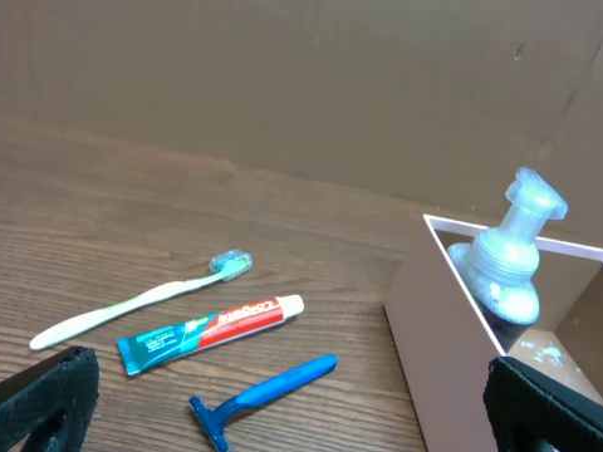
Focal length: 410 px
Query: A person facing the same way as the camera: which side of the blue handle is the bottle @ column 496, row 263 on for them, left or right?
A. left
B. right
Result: B
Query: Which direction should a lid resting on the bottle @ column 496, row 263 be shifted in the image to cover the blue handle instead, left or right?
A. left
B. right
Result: A
